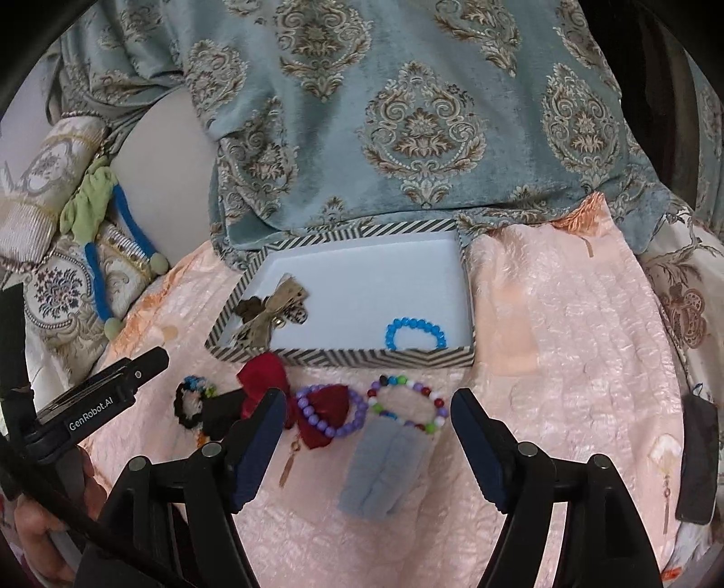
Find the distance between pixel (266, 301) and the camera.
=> 14.9 in.
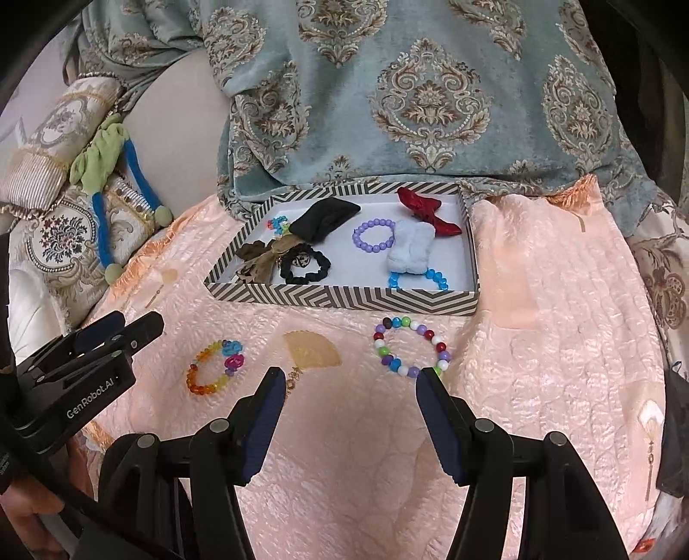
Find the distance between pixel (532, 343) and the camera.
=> 8.0 in.
